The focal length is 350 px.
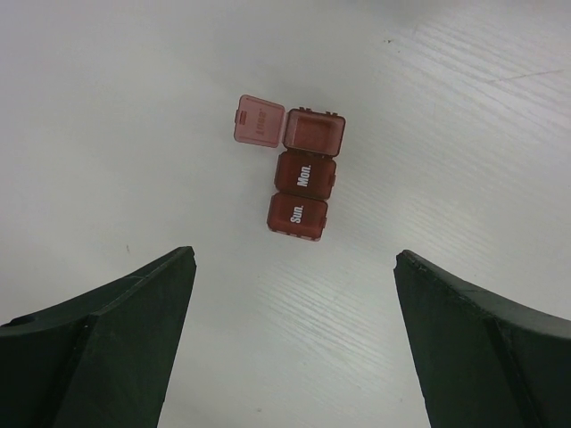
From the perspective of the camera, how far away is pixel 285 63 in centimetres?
24.7

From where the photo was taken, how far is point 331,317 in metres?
0.273

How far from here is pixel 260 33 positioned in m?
0.246

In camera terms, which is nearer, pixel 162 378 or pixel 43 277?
pixel 162 378

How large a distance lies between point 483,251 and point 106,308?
242 millimetres

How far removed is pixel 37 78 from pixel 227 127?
16.7cm

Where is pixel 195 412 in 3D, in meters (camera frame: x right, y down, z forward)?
(-0.085, 0.179, 0.312)

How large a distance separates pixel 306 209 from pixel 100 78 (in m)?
0.195

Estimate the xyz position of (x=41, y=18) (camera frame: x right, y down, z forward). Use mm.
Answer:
(-196, -155, 272)

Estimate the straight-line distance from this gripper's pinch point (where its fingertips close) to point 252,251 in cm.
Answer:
13.0

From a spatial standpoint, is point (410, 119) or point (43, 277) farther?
point (43, 277)

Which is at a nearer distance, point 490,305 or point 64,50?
point 490,305

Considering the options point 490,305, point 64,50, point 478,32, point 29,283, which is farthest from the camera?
point 29,283

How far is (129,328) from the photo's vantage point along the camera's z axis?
0.094m

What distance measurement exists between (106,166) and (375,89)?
21.9cm

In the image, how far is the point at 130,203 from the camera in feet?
0.941

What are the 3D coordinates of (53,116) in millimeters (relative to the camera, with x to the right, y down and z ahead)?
(-196, -81, 285)

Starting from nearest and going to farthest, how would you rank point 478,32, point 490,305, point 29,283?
point 490,305 → point 478,32 → point 29,283

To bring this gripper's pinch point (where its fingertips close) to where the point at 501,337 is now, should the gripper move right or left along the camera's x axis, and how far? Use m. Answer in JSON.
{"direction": "right", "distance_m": 0.043}

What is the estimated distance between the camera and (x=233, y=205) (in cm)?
27.2

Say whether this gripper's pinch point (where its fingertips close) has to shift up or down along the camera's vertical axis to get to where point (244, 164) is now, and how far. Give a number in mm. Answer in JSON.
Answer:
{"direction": "up", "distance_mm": 57}

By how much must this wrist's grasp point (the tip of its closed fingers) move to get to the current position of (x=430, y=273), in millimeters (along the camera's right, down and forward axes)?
(45, 0, -36)

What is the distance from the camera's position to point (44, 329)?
0.066 meters

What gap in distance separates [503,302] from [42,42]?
353mm

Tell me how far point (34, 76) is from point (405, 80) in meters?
0.292

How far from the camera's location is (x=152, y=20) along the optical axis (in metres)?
0.258

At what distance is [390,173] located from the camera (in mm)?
247
